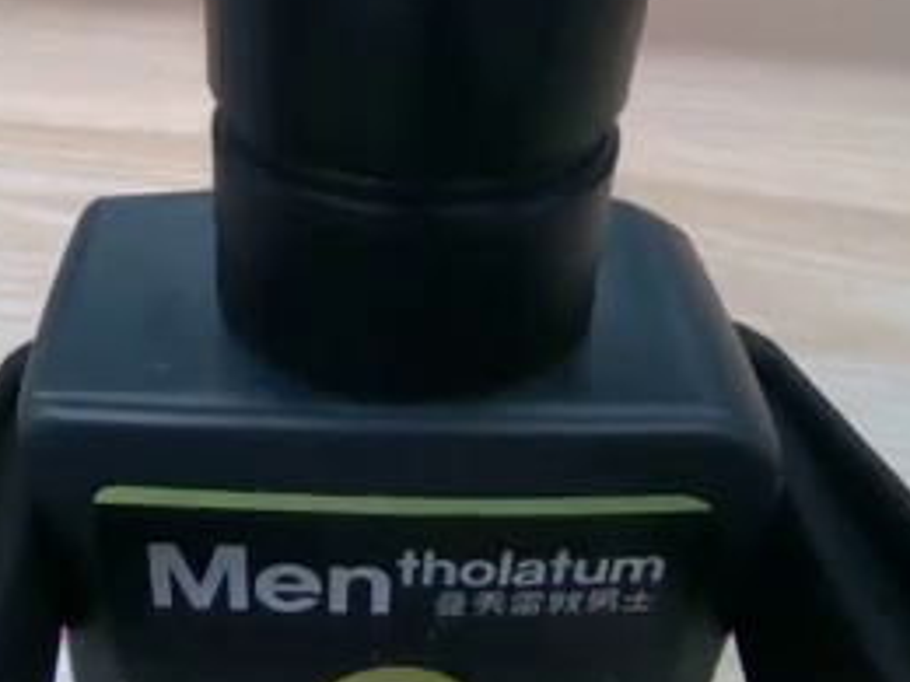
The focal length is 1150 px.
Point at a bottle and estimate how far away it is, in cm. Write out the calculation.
Position in the image: (400, 445)
Opposite edges: (45, 313), (780, 479)
Span in pixels = sqrt((780 - 45)^2 + (479 - 313)^2) = 754 px
Real span: about 6.1 cm
Depth = focal length * real span / span in pixels = 1150 * 6.1 / 754 = 9.3 cm
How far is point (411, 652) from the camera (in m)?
0.098
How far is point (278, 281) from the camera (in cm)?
8.6
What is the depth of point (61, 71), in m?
0.368
